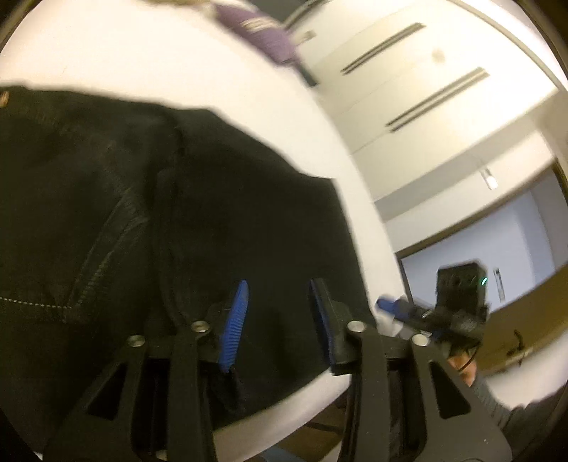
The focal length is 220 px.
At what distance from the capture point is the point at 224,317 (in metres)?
0.09

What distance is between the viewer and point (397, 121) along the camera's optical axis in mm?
1380

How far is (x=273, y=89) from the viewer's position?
1.825 ft

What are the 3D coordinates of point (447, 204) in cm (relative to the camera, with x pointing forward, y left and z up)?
(150.9, -146.8, 25.0)

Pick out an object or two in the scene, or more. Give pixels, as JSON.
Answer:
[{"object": "white bed", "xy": [106, 57]}]

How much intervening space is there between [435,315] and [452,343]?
4.8 cm

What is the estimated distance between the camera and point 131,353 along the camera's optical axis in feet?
0.19

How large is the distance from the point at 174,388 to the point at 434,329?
0.829ft

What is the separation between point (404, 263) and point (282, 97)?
6.163 ft

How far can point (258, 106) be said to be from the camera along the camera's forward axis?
0.43 metres

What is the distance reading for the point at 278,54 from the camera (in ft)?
2.23

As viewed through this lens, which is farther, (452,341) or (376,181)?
(376,181)

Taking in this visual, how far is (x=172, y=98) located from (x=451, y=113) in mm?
1908

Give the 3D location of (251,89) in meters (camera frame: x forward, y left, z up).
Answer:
(0.447, 0.075, 0.350)

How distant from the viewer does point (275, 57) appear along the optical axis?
2.253 feet

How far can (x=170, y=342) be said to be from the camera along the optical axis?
0.07 m

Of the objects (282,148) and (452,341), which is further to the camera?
(282,148)

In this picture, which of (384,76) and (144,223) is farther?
(384,76)
